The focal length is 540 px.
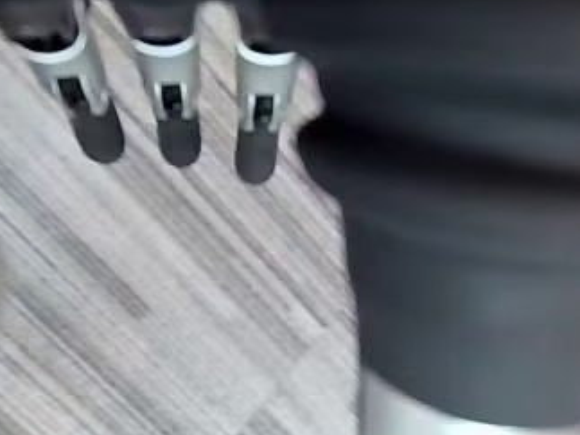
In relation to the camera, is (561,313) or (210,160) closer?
(561,313)

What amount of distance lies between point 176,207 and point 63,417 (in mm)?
235

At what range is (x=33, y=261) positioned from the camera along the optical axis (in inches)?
19.23

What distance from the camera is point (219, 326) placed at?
0.561 m

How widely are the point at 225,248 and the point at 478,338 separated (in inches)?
19.25

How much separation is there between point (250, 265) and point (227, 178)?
0.321ft

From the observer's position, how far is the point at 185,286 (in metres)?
0.552

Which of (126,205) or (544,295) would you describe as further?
(126,205)

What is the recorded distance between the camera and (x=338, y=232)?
25.49 inches

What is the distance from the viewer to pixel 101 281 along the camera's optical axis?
51.4 cm

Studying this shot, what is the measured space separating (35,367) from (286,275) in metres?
0.278

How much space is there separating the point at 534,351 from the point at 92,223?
482 millimetres

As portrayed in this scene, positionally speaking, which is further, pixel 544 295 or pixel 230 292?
pixel 230 292

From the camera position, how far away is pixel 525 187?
90mm

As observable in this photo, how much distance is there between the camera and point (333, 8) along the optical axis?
8.8 cm

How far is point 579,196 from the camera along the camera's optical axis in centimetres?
9.0

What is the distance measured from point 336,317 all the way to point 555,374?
53.0 centimetres

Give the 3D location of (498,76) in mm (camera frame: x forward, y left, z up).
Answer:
(83, -30, 20)

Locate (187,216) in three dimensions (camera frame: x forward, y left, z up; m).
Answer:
(0.566, 0.110, 0.001)

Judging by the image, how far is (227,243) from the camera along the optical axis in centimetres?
58.2

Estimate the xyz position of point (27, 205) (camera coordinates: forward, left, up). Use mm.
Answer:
(494, 248, 11)
